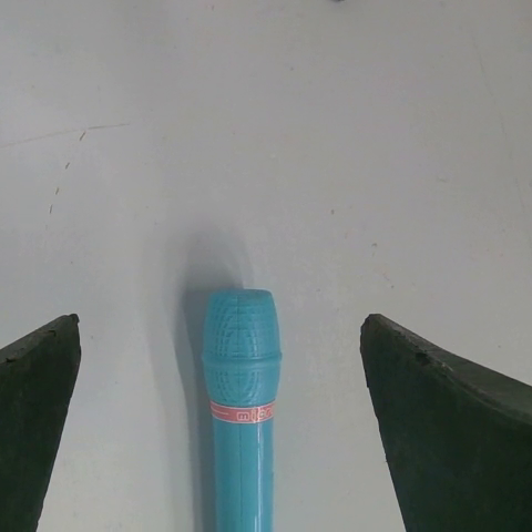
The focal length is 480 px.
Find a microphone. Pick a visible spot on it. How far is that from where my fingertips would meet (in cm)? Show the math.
Where the fingertips would meet: pixel (219, 327), depth ~ 14.9 cm
Microphone: pixel (243, 333), depth ~ 25.2 cm
Ahead = object depth - fingertip depth = 25.2 - 14.9 = 10.3 cm
Right of the fingertips ~ 1.1 cm
Down from the fingertips ~ 1.6 cm
Total distance = sqrt(ahead**2 + right**2 + down**2) = sqrt(10.3**2 + 1.1**2 + 1.6**2) = 10.5 cm
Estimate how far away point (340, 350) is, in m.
0.314
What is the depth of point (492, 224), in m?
0.348
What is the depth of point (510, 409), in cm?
7.6
